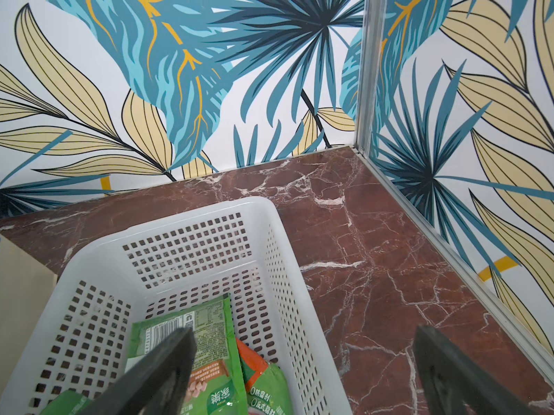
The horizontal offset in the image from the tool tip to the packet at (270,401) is 3.6 centimeters to the left.
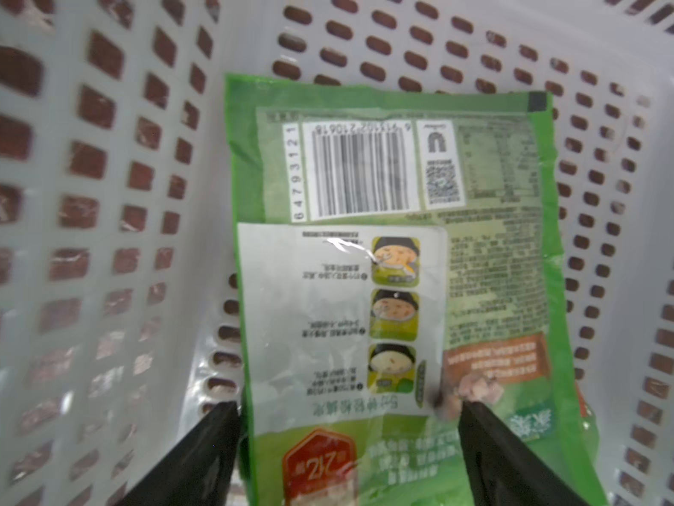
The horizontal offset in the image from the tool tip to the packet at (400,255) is 1.7 centimeters to the right.
